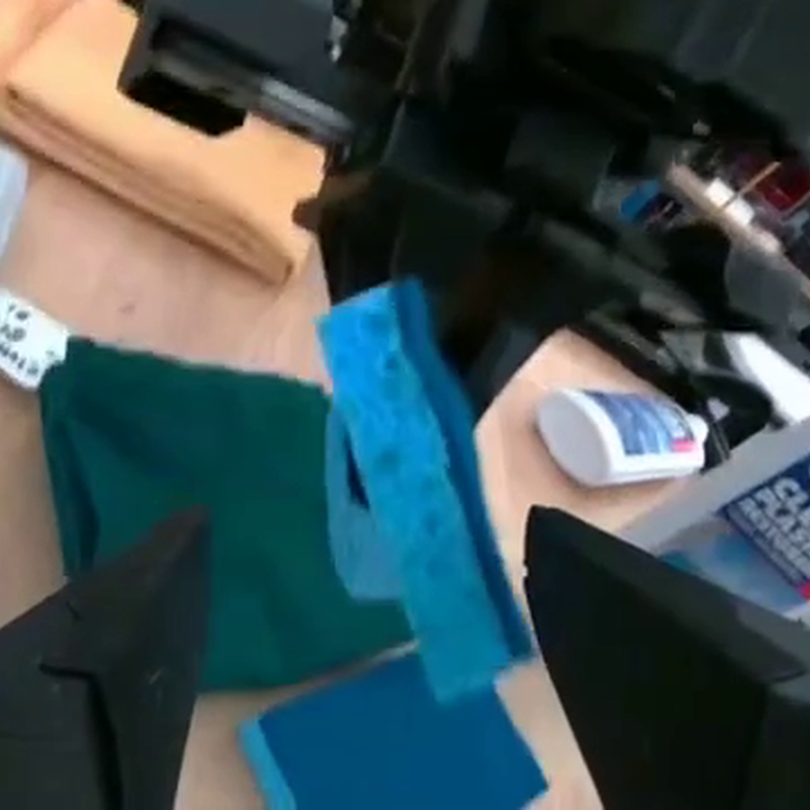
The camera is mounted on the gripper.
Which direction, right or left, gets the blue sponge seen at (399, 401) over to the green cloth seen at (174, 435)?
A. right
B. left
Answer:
B
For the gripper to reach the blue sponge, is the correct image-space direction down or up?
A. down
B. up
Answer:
B
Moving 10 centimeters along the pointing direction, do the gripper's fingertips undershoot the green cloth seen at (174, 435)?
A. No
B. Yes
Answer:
B
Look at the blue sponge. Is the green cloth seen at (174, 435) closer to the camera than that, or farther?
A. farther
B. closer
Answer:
A
